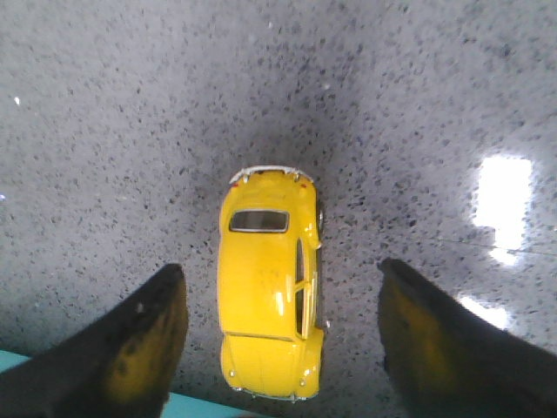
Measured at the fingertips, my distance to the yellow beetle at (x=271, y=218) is 6 cm.
